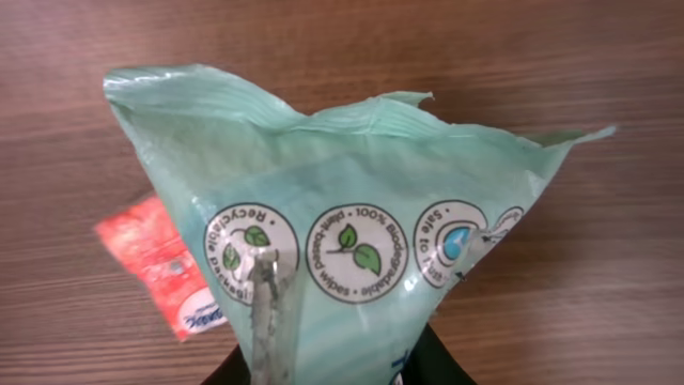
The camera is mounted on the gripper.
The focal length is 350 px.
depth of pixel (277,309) Close to 0.061 metres.
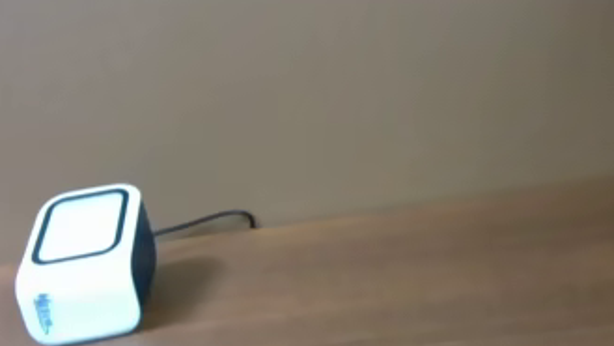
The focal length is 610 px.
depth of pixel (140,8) Close to 0.582 metres.
